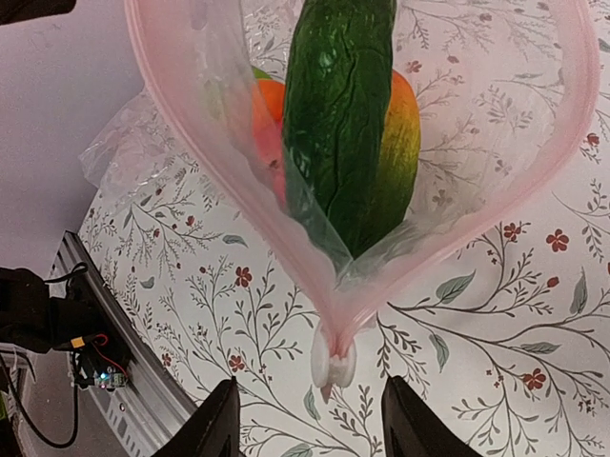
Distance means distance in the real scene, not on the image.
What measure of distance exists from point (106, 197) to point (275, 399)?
0.396 m

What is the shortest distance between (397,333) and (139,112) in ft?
1.612

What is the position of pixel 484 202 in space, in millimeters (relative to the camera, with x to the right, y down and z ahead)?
(129, -18, 211)

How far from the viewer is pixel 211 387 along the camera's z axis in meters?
0.264

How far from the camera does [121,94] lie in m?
0.458

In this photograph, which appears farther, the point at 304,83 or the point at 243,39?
the point at 243,39

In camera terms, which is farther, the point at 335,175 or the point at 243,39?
the point at 243,39

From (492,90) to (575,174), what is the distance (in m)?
0.099

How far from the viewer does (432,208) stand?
0.228 metres

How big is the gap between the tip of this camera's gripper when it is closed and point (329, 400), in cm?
14.7

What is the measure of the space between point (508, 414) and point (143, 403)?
1.146 ft

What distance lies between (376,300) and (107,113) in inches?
19.89

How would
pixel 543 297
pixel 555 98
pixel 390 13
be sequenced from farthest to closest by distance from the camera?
pixel 555 98 → pixel 543 297 → pixel 390 13

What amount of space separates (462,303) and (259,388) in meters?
0.172

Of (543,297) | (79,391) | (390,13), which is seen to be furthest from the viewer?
(79,391)

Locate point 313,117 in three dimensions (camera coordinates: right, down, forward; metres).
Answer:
(0.003, -0.042, 0.120)

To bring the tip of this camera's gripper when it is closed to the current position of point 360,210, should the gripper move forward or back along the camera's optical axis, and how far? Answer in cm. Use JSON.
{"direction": "forward", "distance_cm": 4.1}

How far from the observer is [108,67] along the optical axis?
16.50 inches

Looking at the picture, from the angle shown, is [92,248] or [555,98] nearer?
[555,98]

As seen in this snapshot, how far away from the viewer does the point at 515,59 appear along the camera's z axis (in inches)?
8.88

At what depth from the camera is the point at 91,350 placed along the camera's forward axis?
32.9 centimetres

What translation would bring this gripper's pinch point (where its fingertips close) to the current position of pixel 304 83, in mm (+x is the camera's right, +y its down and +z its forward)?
(-2, -108, 24)

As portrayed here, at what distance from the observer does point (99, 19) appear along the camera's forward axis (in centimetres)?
36.8

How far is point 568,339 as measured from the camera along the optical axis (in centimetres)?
15.8

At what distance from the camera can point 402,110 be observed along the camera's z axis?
145mm

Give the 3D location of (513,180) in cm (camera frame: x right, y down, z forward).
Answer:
(15.3, -3.4, 20.5)

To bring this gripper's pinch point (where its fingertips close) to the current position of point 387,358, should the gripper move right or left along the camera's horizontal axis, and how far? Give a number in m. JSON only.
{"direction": "right", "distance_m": 0.056}
